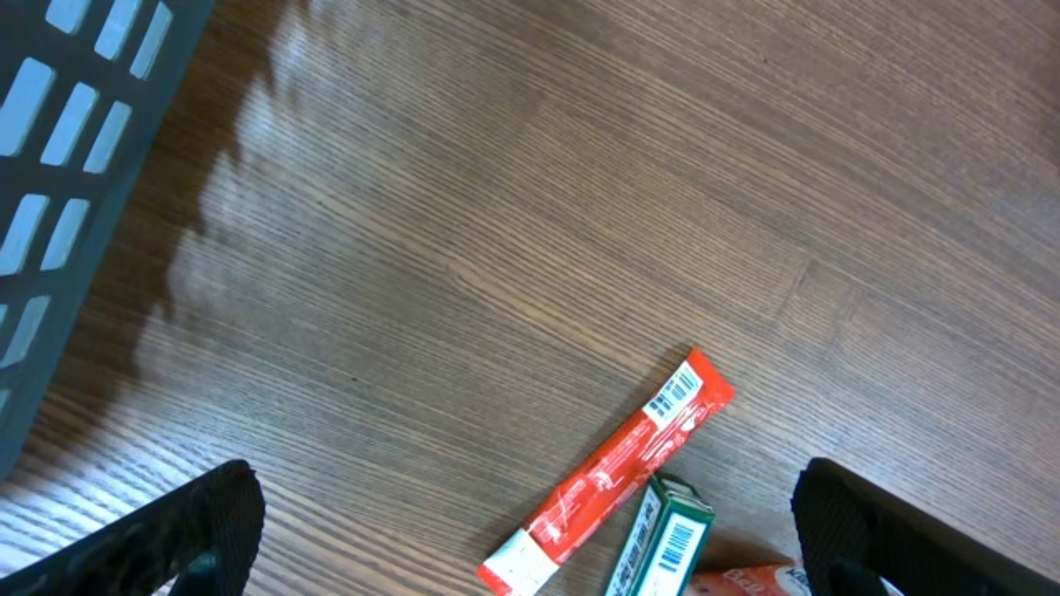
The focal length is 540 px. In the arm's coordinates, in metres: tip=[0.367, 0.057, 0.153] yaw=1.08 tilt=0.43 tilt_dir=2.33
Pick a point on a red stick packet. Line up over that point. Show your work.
Red stick packet: pixel (517, 570)
Going straight down, the gripper lands at: (479, 351)
Gap right in the picture: about 0.019 m
Gap up in the picture: about -0.106 m
Picture right, in the arm's axes = (cos(yaw), sin(yaw)) = (cos(1.08), sin(1.08)) = (0.471, 0.882)
Picture up, in the arm's axes = (-sin(yaw), cos(yaw)) = (-0.882, 0.471)
Move = gap right * picture right + gap up * picture up = 0.019 * (0.471, 0.882) + (-0.106) * (-0.882, 0.471) = (0.102, -0.033) m
New position = tip + move = (0.367, 0.057) + (0.102, -0.033) = (0.469, 0.024) m
Distance to move = sqrt(0.102^2 + (-0.033)^2) = 0.107 m
Lined up before the move (within 0.02 m)? 0.107 >= 0.02, so no
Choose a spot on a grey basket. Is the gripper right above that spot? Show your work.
Grey basket: pixel (93, 52)
Going straight down, the gripper lands at: (479, 351)
Gap right in the picture: about -0.118 m
Gap up in the picture: about 0.101 m
Picture right, in the arm's axes = (cos(yaw), sin(yaw)) = (cos(1.08), sin(1.08)) = (0.471, 0.882)
Picture up, in the arm's axes = (-sin(yaw), cos(yaw)) = (-0.882, 0.471)
Move = gap right * picture right + gap up * picture up = -0.118 * (0.471, 0.882) + 0.101 * (-0.882, 0.471) = (-0.145, -0.057) m
New position = tip + move = (0.367, 0.057) + (-0.145, -0.057) = (0.222, 0.000) m
Distance to move = sqrt((-0.145)^2 + (-0.057)^2) = 0.156 m
Lined up (within 0.02 m)? 0.156 >= 0.02, so no
